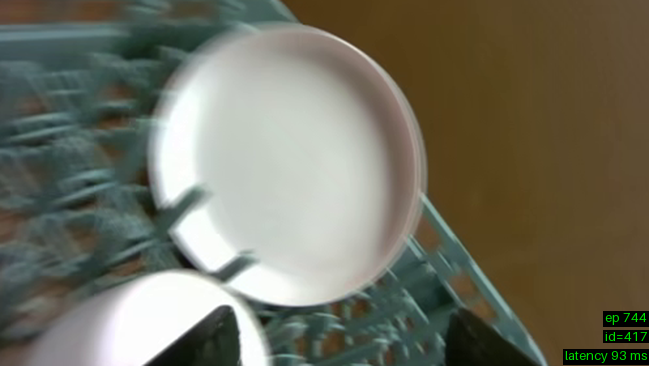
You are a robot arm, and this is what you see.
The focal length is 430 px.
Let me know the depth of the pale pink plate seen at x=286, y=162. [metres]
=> 0.336 m
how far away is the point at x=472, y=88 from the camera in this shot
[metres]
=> 0.512 m
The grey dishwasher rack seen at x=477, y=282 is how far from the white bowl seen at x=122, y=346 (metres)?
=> 0.328 m
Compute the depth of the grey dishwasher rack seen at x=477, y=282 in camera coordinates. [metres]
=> 0.413 m
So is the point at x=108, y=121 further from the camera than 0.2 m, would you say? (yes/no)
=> Yes
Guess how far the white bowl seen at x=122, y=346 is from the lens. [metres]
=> 0.188 m
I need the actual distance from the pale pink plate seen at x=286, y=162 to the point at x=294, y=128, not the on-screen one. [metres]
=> 0.027 m
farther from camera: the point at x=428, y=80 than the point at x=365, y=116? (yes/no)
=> Yes
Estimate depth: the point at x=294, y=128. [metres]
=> 0.334 m
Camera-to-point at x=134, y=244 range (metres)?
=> 0.294 m
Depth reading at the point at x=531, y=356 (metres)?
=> 0.408 m
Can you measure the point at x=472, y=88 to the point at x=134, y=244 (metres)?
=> 0.411 m
